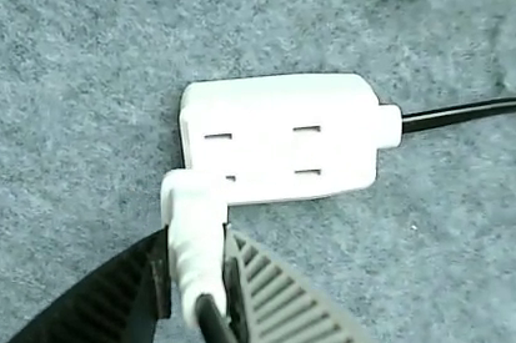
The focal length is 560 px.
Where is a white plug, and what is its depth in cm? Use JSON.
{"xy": [290, 137], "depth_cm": 13.9}
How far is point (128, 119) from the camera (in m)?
0.160
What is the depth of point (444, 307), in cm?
18.5
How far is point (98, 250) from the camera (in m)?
0.180
